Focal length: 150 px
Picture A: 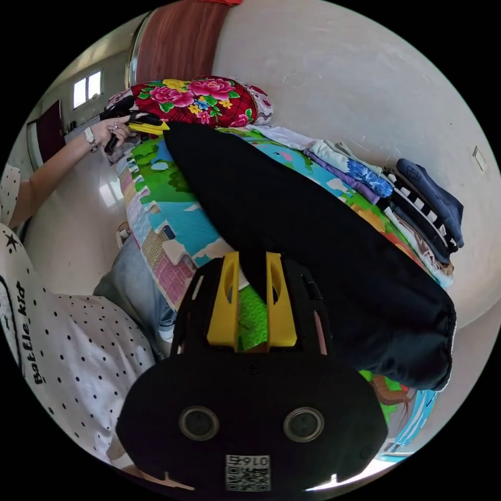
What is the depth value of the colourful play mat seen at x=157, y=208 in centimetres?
30.9

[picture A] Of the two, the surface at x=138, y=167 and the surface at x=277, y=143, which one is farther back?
surface at x=277, y=143

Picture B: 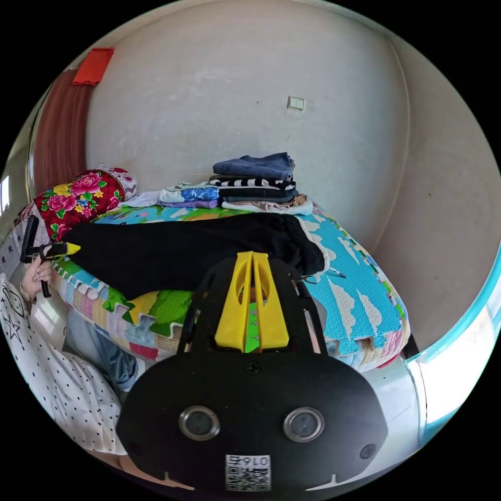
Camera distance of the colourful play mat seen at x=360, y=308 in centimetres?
35.5

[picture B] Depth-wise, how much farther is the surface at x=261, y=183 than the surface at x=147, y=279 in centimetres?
48.0

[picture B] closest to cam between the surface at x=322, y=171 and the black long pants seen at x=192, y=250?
black long pants seen at x=192, y=250

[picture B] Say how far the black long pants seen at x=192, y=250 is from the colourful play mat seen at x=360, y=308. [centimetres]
56.6

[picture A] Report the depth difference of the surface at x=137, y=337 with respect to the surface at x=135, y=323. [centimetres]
-6.7

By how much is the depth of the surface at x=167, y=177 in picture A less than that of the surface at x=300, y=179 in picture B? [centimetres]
85.4

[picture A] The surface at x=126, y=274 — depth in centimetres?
39.6

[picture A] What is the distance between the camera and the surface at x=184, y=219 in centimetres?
29.4

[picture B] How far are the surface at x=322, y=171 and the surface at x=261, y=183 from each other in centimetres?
76.9

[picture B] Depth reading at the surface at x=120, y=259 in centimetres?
42.9

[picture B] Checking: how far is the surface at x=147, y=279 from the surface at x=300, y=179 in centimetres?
138.9

